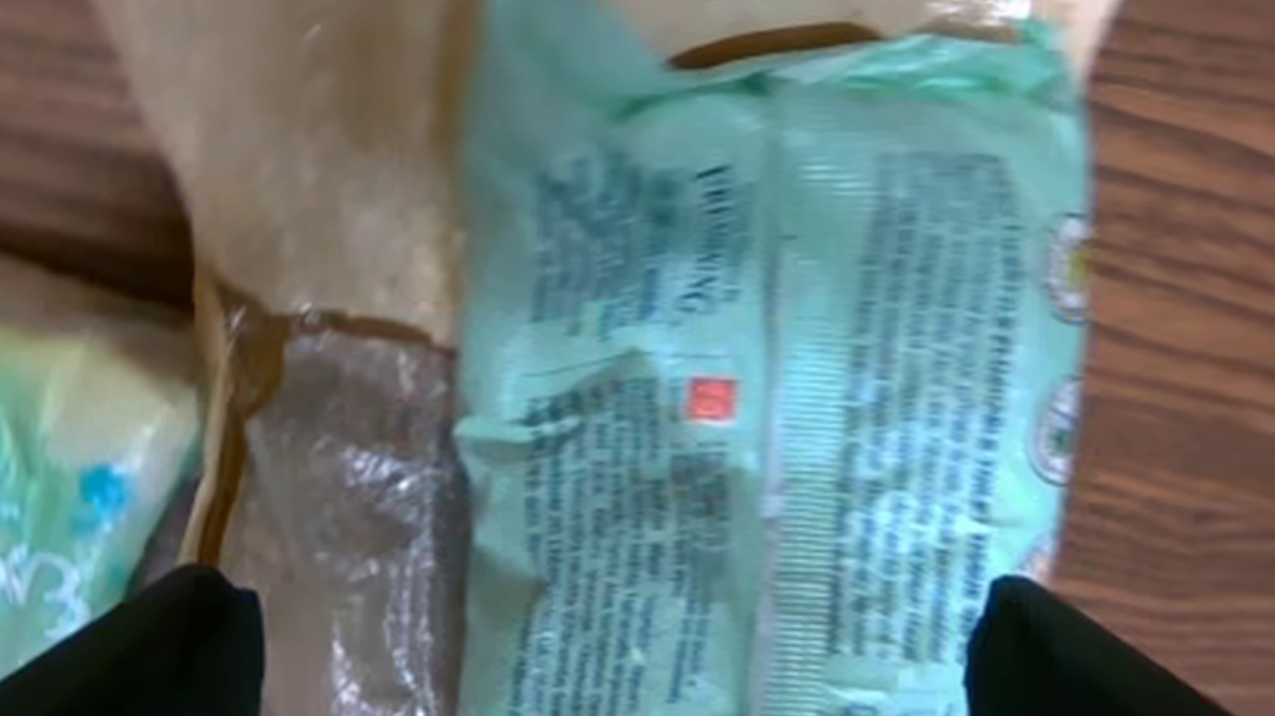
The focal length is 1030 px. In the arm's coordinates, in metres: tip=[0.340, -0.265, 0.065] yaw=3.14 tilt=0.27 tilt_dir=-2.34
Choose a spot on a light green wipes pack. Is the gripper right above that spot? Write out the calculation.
Light green wipes pack: at (774, 281)
Spot straight below the gripper: (563, 537)
Error right in the picture ≈ 0.024 m
Error up in the picture ≈ 0.026 m
Picture right, in the arm's axes = (cos(yaw), sin(yaw)) = (cos(3.14), sin(3.14)) = (-1.000, 0.002)
Picture up, in the arm's axes = (-sin(yaw), cos(yaw)) = (-0.002, -1.000)
Move = error right · picture right + error up · picture up = 0.024 · (-1.000, 0.002) + 0.026 · (-0.002, -1.000) = (-0.024, -0.026) m
Goal = tip + move = (0.340, -0.265) + (-0.024, -0.026) = (0.316, -0.291) m
Length of the move = √((-0.024)² + (-0.026)²) = 0.035 m
Lined up (within 0.02 m)? 0.035 ≥ 0.02, so no
